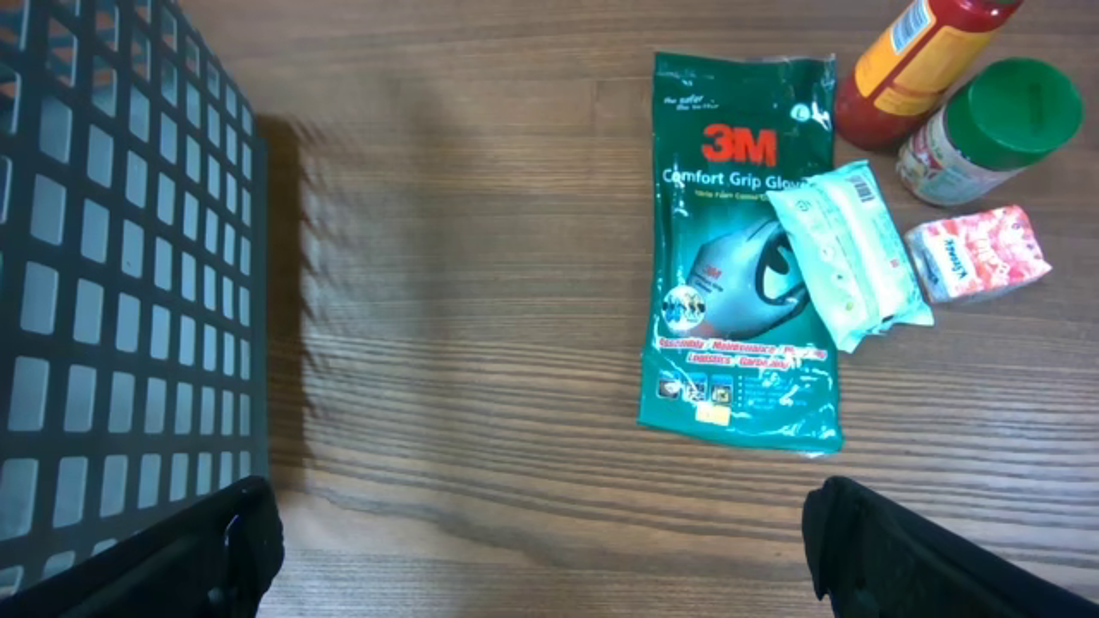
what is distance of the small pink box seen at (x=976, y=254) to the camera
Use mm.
Relative to the camera, the small pink box seen at (x=976, y=254) sits at a depth of 377 millimetres.

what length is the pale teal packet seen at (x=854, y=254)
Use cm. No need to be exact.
Measured end to end, the pale teal packet seen at (x=854, y=254) is approximately 11 centimetres.

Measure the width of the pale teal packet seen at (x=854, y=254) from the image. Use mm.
The real width of the pale teal packet seen at (x=854, y=254) is roughly 73 millimetres.

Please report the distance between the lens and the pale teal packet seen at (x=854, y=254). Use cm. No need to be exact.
From where the picture was taken, the pale teal packet seen at (x=854, y=254) is about 37 centimetres away.

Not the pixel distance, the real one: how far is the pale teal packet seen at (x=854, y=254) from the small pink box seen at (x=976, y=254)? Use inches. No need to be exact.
Measured in 3D, the distance from the pale teal packet seen at (x=854, y=254) to the small pink box seen at (x=976, y=254) is 3 inches.

